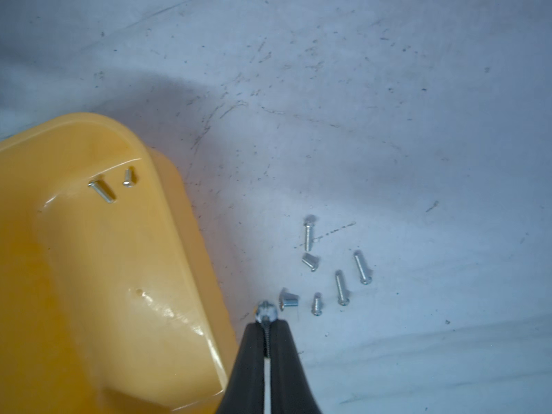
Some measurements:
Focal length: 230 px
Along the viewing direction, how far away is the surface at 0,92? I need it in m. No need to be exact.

about 0.20 m

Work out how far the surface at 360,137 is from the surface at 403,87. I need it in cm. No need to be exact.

about 5 cm

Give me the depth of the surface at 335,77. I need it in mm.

about 194 mm

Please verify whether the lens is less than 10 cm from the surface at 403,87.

no

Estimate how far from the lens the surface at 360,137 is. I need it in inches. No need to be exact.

about 8 in

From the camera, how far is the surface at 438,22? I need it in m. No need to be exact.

about 0.19 m

